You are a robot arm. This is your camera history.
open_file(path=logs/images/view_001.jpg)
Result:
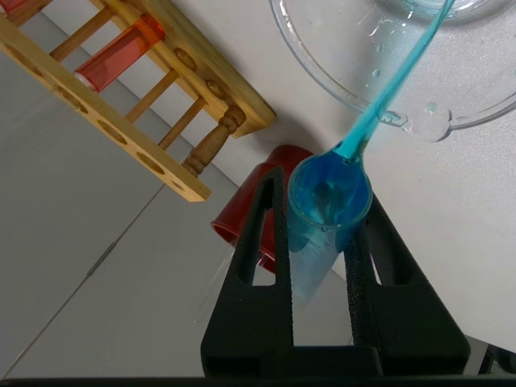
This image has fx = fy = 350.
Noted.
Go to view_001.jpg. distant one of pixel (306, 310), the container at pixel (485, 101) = Pixel (306, 310)
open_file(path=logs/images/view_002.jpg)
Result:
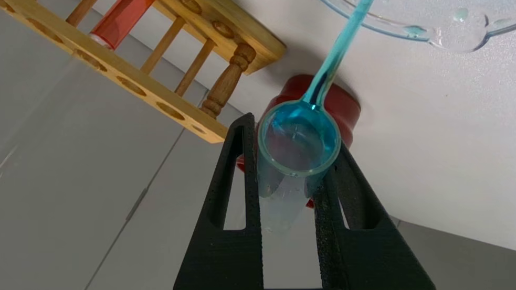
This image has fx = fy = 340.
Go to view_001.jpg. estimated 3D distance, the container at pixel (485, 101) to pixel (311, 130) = 153 mm
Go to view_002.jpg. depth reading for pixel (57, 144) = 379 mm
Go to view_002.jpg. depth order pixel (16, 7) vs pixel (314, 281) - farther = Pixel (314, 281)
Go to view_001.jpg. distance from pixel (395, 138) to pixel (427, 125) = 82 mm
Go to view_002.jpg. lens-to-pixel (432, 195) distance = 391 mm
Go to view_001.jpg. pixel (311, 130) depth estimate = 255 mm
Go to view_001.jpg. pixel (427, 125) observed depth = 124 mm
